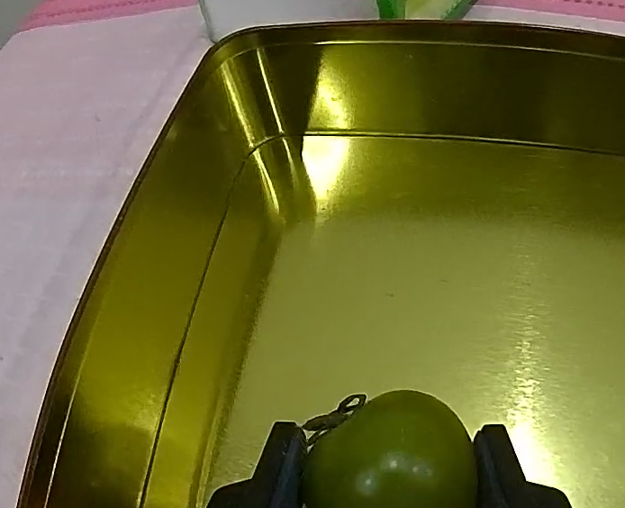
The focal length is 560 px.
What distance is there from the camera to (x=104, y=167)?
213 millimetres

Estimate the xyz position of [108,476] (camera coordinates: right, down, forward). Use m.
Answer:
(-0.049, 0.051, 0.117)

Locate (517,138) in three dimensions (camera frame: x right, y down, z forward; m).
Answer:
(0.066, -0.039, 0.170)

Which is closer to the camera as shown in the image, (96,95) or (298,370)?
(298,370)

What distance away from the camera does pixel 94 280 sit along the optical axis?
0.117 m

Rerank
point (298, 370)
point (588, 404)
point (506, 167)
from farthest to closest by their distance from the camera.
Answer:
point (506, 167)
point (298, 370)
point (588, 404)

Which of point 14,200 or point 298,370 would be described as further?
point 14,200

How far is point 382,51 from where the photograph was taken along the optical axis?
15.5 cm

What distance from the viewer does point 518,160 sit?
0.169 m

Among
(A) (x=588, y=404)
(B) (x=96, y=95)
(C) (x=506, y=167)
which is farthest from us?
(B) (x=96, y=95)

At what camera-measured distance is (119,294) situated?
12.4cm

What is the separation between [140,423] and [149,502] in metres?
0.021

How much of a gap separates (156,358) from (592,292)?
120mm

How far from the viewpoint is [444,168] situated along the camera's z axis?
174mm

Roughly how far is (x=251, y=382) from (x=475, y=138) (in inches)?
4.13

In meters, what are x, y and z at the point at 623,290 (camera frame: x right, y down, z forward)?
(0.087, 0.009, 0.139)

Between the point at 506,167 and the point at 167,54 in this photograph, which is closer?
the point at 506,167

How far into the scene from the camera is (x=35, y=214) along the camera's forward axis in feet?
0.686

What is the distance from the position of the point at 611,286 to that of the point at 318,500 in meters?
0.101

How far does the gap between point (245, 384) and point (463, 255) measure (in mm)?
72

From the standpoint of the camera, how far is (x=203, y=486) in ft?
0.443

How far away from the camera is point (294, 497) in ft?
0.329

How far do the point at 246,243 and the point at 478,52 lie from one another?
3.54 inches
